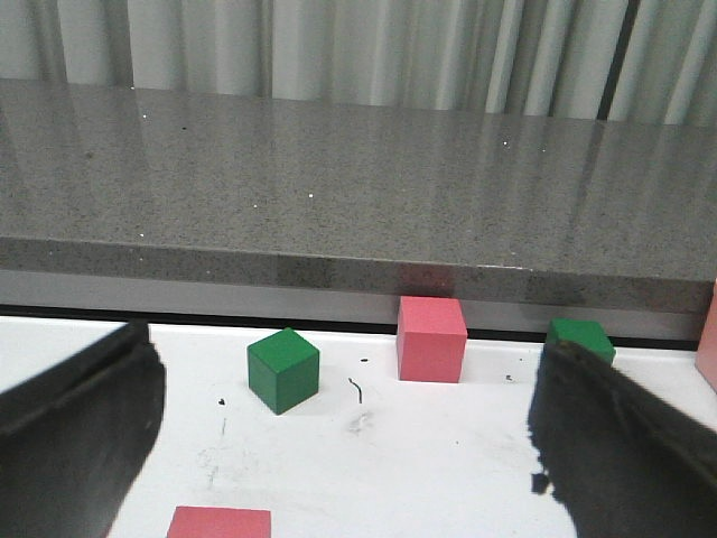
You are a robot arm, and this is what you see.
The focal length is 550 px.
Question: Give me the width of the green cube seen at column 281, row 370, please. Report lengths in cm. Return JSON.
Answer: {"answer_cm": 8}

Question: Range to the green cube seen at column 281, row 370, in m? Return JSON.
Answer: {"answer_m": 0.48}

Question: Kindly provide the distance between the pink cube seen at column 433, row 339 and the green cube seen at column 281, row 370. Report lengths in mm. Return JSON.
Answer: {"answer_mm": 146}

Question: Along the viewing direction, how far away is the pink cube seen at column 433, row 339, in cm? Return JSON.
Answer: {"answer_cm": 52}

